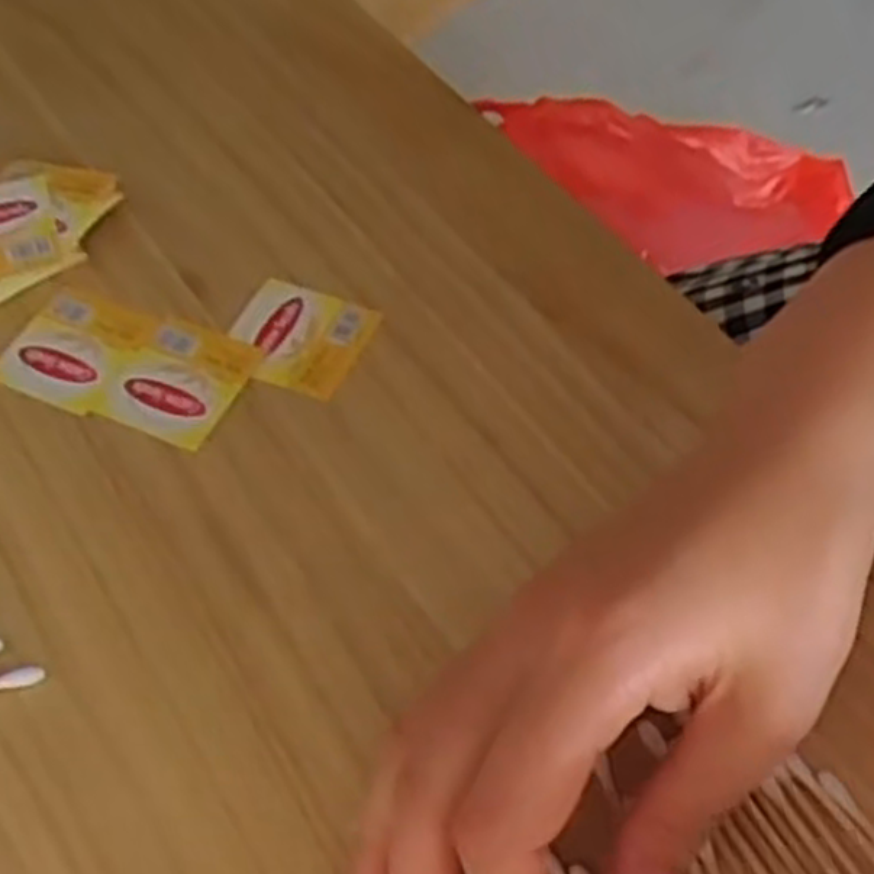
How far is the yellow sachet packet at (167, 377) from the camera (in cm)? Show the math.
Opposite edges: (208, 328), (154, 439)
Actual size ~ 3.9 cm
Apparent size = sqrt((208 - 154)**2 + (439 - 328)**2) = 123 px
Focal length ~ 1130 px
Depth = focal length * actual size / apparent size = 1130 * 3.9 / 123 = 35.8 cm
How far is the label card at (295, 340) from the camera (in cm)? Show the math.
Opposite edges: (235, 319), (358, 359)
Actual size ~ 4.1 cm
Apparent size = sqrt((358 - 235)**2 + (359 - 319)**2) = 129 px
Depth = focal length * actual size / apparent size = 1130 * 4.1 / 129 = 35.9 cm
